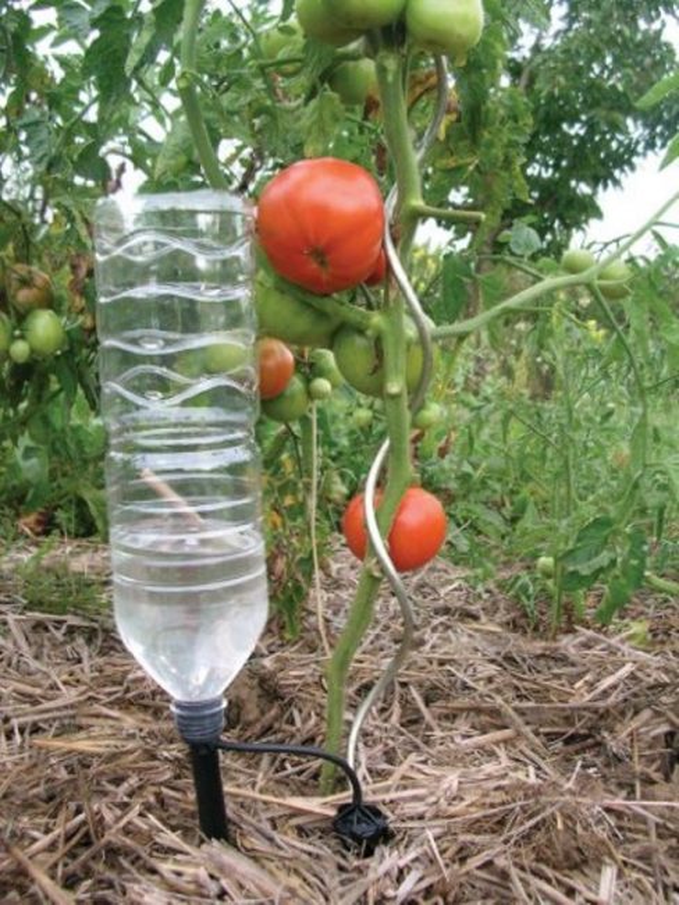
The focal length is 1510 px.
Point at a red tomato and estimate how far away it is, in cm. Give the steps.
Location: (322, 224)
Edge pixels: (310, 160), (334, 291)
Apparent size = sqrt((334 - 310)^2 + (291 - 160)^2) = 133 px
Real size ≈ 7.3 cm
Distance = focal length * real size / apparent size = 1510 * 7.3 / 133 = 82.9 cm
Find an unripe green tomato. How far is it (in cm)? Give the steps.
Location: (370, 359)
Edge pixels: (333, 351), (420, 366)
Apparent size = sqrt((420 - 333)^2 + (366 - 351)^2) = 88 px
Real size ≈ 5.2 cm
Distance = focal length * real size / apparent size = 1510 * 5.2 / 88 = 89.2 cm
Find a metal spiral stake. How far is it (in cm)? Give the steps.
Location: (386, 447)
Edge pixels: (352, 765), (441, 57)
Apparent size = sqrt((441 - 352)^2 + (765 - 57)^2) = 714 px
Real size ≈ 42.7 cm
Distance = focal length * real size / apparent size = 1510 * 42.7 / 714 = 90.3 cm
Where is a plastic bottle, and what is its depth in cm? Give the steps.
Location: (182, 433)
Edge pixels: (170, 195), (199, 709)
Apparent size = sqrt((199 - 170)^2 + (709 - 195)^2) = 515 px
Real size ≈ 31.9 cm
Distance = focal length * real size / apparent size = 1510 * 31.9 / 515 = 93.5 cm
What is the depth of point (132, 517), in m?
0.945
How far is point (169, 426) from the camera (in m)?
0.969
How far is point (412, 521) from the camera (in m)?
0.930
